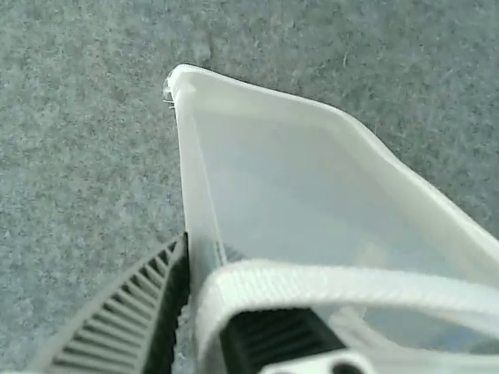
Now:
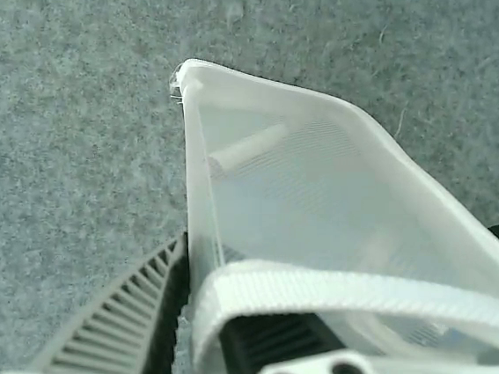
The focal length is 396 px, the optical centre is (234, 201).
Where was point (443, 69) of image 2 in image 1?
[408, 85]
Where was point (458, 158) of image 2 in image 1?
[437, 168]
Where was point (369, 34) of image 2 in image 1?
[332, 60]
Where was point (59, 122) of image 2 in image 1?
[43, 171]
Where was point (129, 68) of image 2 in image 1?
[108, 114]
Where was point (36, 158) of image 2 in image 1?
[23, 208]
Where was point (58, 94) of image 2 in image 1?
[41, 145]
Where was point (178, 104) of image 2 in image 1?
[157, 142]
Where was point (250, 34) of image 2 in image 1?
[220, 72]
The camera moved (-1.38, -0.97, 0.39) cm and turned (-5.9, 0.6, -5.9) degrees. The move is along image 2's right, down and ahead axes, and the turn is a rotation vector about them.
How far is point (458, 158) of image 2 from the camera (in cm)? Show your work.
Match in image 1: (437, 168)
Lens distortion: small
Corrected for the turn = (437, 168) rotated by (5.9, -0.6, 5.9) degrees = (438, 148)
Disparity in x = 438 - 458 = -20 px
Pixels from centre = 438 - 234 = 204 px
Depth = (focal length * move right - pixels from centre * move ahead) / disparity = (396 * (-1.38) - 204 * 0.39) / (-20) = (-546.48 - 79.56) / (-20) = -626.04 / (-20) = 31.3 cm
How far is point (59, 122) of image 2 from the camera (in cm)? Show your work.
Match in image 1: (43, 171)
Lens distortion: small
Corrected for the turn = (43, 171) rotated by (5.9, -0.6, 5.9) degrees = (41, 109)
Disparity in x = 41 - 59 = -18 px
Pixels from centre = 41 - 234 = -193 px
Depth = (focal length * move right - pixels from centre * move ahead) / disparity = (396 * (-1.38) - (-193) * 0.39) / (-18) = (-546.48 - (-75.27)) / (-18) = -471.21 / (-18) = 26.2 cm
